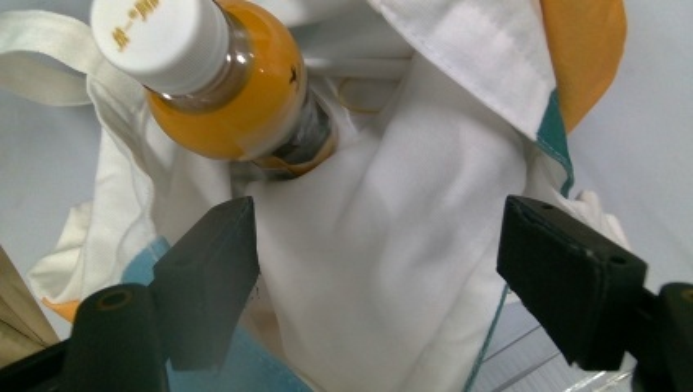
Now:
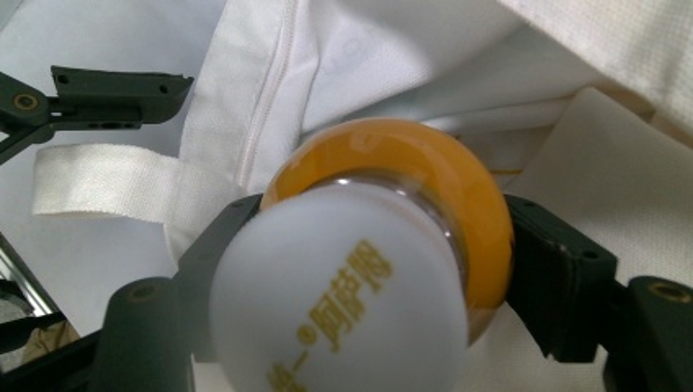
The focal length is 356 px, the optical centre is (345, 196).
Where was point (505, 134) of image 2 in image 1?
[373, 86]
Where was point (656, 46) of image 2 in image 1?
out of view
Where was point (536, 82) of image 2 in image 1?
[388, 42]
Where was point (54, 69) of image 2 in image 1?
moved
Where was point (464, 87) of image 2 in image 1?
[339, 39]
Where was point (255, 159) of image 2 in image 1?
hidden
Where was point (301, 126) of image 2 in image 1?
hidden
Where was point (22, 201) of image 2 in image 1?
out of view
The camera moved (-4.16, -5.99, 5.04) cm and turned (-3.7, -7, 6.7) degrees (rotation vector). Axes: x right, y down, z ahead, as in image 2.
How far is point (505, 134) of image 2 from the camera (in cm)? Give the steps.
Same point in image 1: (373, 86)
Lens distortion: small
With the camera's turn undone = (373, 86) rotated by (3.7, 7, -6.7) degrees = (403, 53)
Parallax in x = 403 - 505 = -102 px
Pixels from centre = 403 - 345 = 58 px
Depth = (focal length * move right - pixels from centre * move ahead) / parallax = (356 * (-4.16) - 58 * 5.04) / (-102) = (-1480.96 - 292.32) / (-102) = -1773.28 / (-102) = 17.4 cm
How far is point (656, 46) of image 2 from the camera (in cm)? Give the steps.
Same point in image 1: out of view, so can't triangulate
Depth by eye ≈ 6.2 cm
